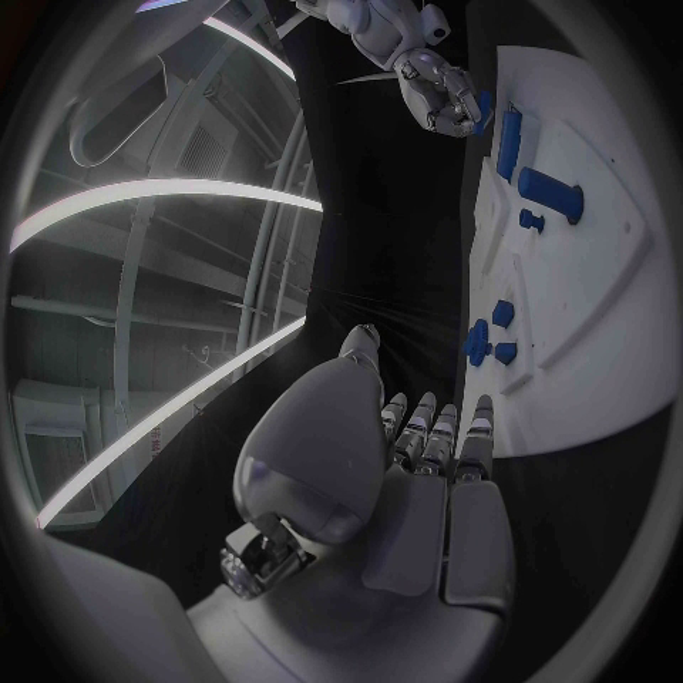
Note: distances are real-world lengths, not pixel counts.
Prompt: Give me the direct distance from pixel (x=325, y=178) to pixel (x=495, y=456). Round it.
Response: around 1.9m

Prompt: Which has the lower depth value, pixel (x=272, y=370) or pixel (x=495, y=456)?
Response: pixel (x=495, y=456)

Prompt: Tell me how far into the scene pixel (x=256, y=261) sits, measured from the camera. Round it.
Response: around 2.1m

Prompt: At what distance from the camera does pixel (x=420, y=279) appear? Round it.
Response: around 1.2m

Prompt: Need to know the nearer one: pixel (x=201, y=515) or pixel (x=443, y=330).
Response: pixel (x=201, y=515)

